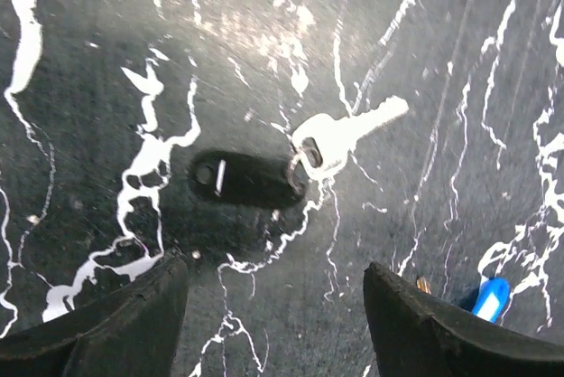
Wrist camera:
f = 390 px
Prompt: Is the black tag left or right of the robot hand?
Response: Left.

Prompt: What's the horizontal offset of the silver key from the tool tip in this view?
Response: 3.1cm right.

